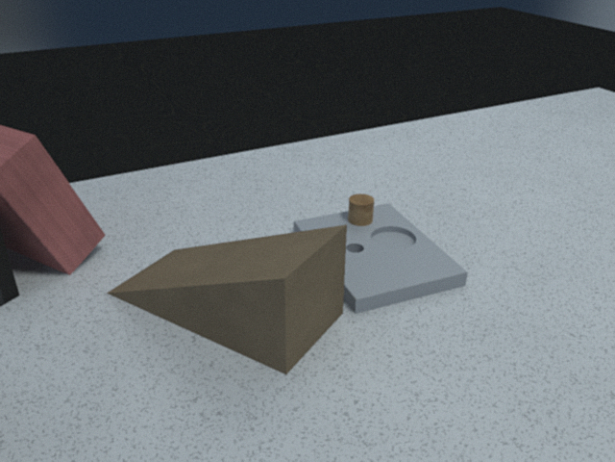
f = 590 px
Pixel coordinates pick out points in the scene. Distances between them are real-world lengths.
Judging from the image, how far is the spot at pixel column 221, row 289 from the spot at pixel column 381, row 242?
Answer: Roughly 6.6 inches
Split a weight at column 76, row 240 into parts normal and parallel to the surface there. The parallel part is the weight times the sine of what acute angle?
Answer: Roughly 90°
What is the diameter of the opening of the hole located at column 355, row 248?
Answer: Roughly 0.6 inches
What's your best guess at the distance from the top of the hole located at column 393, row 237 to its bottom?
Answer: Roughly 0.2 inches
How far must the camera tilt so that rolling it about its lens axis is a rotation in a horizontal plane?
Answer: Roughly 60°
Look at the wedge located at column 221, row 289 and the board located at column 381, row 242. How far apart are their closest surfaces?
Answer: Roughly 0.3 inches
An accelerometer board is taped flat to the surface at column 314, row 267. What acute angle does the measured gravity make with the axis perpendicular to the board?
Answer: Roughly 90°
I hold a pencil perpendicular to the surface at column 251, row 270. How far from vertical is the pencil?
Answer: Roughly 24°
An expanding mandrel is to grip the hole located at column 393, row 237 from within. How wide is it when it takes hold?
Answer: Roughly 1.4 inches
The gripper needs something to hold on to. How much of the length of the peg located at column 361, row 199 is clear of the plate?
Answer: Roughly 0.8 inches
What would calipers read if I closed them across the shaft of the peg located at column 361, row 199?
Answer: Roughly 0.8 inches
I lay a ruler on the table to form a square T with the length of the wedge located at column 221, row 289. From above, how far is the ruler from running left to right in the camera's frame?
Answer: Roughly 58°
